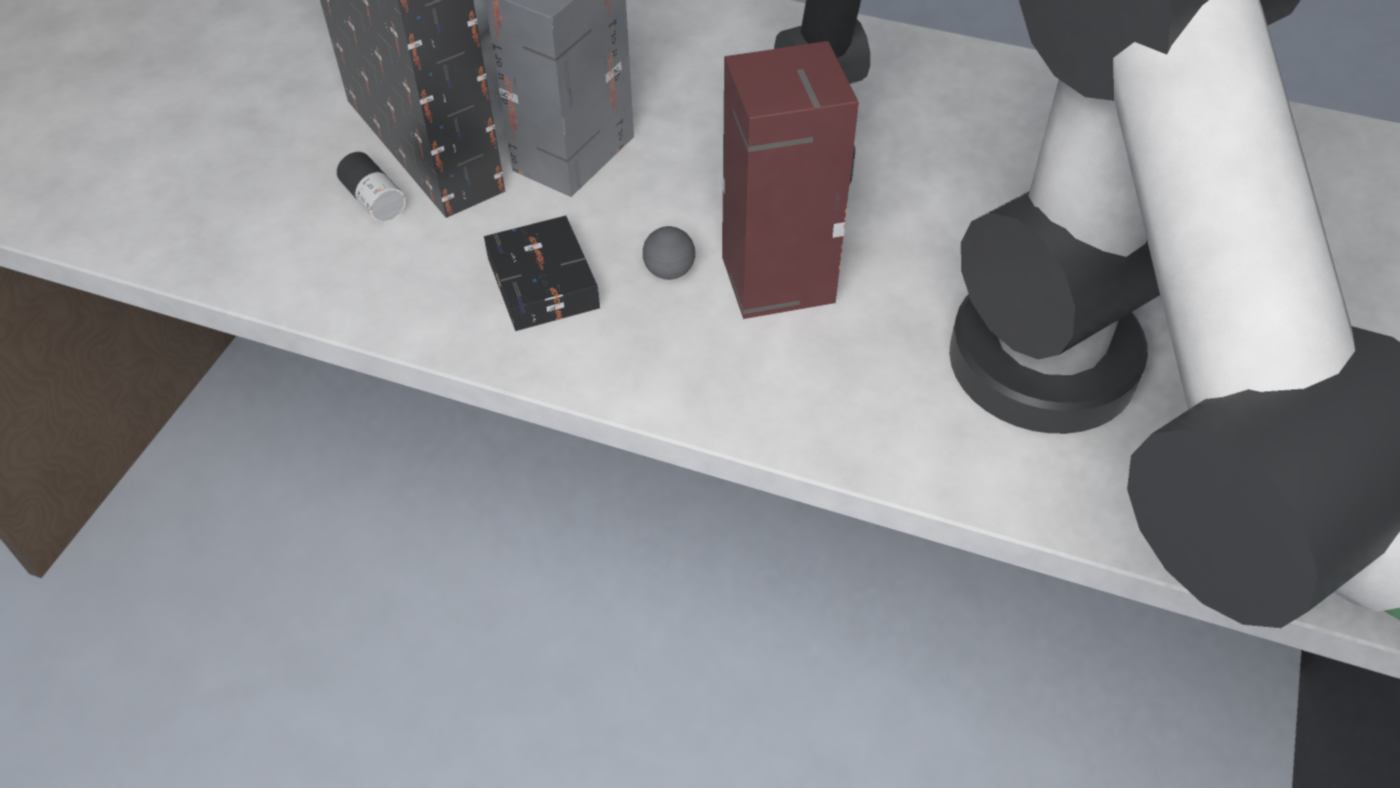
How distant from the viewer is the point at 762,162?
86.0cm

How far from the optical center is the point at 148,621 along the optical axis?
159.5 cm

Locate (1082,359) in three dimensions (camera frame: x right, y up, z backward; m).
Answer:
(0.273, 0.025, -0.887)

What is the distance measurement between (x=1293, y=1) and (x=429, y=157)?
63.7cm

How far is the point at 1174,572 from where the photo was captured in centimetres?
63.8

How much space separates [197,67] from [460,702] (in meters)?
0.79

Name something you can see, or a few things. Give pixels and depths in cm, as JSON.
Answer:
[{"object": "ball", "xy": [668, 252], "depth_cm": 97.7}, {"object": "box", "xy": [785, 176], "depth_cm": 87.5}]

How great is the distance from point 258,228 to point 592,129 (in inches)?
11.58

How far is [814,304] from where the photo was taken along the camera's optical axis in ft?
3.23

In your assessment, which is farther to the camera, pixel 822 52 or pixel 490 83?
pixel 490 83

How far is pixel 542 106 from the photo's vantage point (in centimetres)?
101.0

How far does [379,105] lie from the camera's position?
106.8cm

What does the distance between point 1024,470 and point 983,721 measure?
2.338ft

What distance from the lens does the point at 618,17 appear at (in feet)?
3.33

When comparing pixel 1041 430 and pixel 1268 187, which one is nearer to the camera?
pixel 1268 187

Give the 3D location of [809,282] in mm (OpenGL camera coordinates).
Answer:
(85, 87, -965)

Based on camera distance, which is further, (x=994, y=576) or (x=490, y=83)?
(x=994, y=576)

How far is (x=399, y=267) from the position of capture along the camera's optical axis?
1020mm
